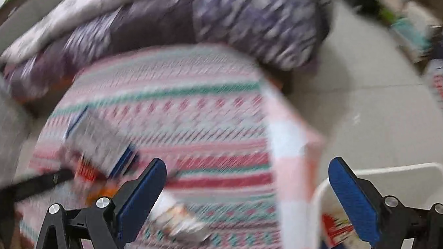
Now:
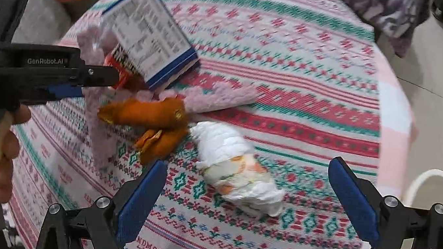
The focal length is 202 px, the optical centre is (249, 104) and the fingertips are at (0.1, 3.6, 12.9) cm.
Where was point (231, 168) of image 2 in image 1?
[168, 216]
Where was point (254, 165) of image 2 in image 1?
[181, 211]
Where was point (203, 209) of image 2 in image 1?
[166, 246]
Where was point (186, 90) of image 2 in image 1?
[135, 173]
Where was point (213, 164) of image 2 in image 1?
[158, 216]
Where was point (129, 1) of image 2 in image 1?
[80, 124]
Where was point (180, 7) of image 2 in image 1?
[116, 111]
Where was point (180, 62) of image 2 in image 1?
[127, 156]
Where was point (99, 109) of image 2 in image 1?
[85, 199]
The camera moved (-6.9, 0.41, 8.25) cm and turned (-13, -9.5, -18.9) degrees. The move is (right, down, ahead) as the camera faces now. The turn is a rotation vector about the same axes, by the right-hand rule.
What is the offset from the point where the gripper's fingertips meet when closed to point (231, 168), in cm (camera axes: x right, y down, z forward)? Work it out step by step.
Same point in image 1: (168, 216)
Lens distortion: too large to triangulate
Depth ≈ 12.8 cm
Right of the camera ≈ -1.1 cm
Down from the camera ≈ 4.2 cm
From the fingertips = (right, down, depth) − fingertips = (-1.1, 4.2, 12.8) − (0.1, 3.6, 12.9) = (-1.2, 0.6, -0.1) cm
Between the fingers? yes
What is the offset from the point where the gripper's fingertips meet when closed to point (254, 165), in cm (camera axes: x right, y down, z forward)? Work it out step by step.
Same point in image 1: (181, 211)
Lens distortion: too large to triangulate
Depth ≈ 13.1 cm
Right of the camera ≈ 0.4 cm
Down from the camera ≈ 4.1 cm
From the fingertips = (right, down, depth) − fingertips = (0.4, 4.1, 13.1) − (0.1, 3.6, 12.9) = (0.3, 0.5, 0.2) cm
Between the fingers? yes
